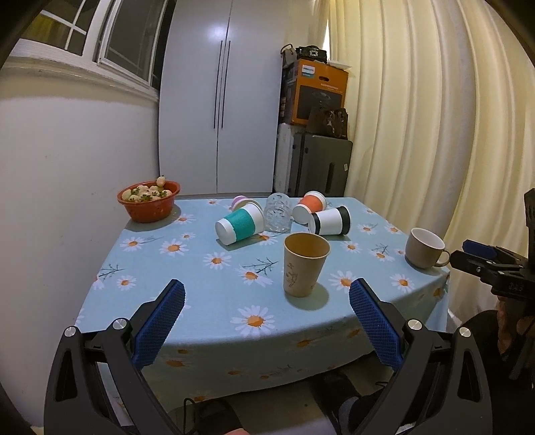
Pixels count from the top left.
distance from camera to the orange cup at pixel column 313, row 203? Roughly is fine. 54 centimeters or so.
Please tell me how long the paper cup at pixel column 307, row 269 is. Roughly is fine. It measures roughly 10 centimeters.
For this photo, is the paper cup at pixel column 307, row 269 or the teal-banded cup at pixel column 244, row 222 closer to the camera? The nearer one is the paper cup.
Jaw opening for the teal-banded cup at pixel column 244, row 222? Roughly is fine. Roughly 6 centimeters.
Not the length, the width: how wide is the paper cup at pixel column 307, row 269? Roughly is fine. Close to 6 centimeters.
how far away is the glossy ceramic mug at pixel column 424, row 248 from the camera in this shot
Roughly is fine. Depth: 36 centimeters.
